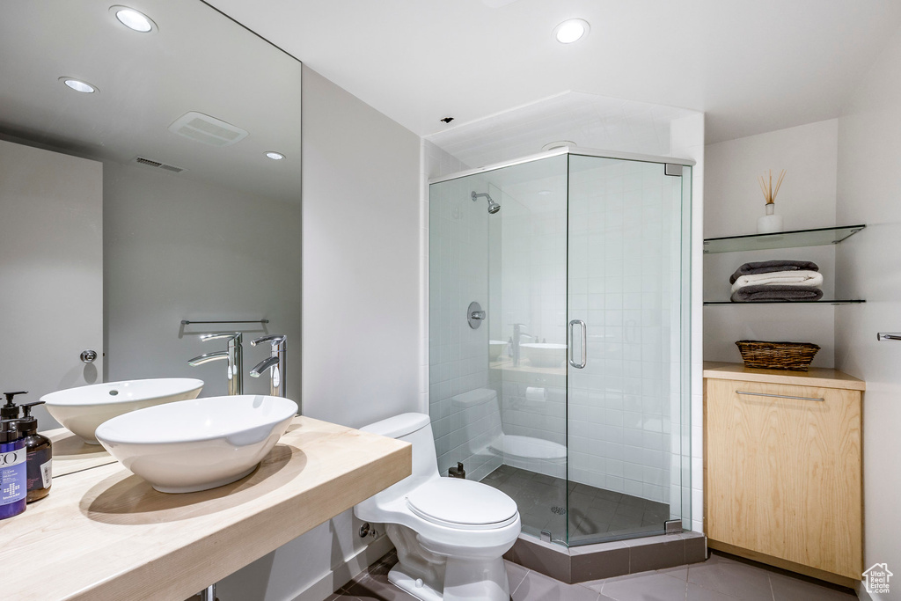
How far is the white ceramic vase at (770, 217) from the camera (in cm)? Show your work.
Opposite edges: (770, 203), (770, 233)
Physical size ≈ 15.4 cm
Apparent size = 233 - 203 = 30 px
Focal length ≈ 410 px
Depth = focal length × physical size / apparent size = 410 × 15.4 / 30 = 210.5 cm
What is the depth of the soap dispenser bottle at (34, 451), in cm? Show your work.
Opposite edges: (31, 402), (42, 498)
Physical size ≈ 21.0 cm
Apparent size = √((42 - 31)² + (498 - 402)²) = 97 px
Depth = focal length × physical size / apparent size = 410 × 21.0 / 97 = 88.8 cm
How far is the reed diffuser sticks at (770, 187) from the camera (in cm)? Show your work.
Opposite edges: (783, 169), (768, 204)
Physical size ≈ 21.2 cm
Apparent size = √((783 - 768)² + (204 - 169)²) = 38 px
Depth = focal length × physical size / apparent size = 410 × 21.2 / 38 = 228.7 cm
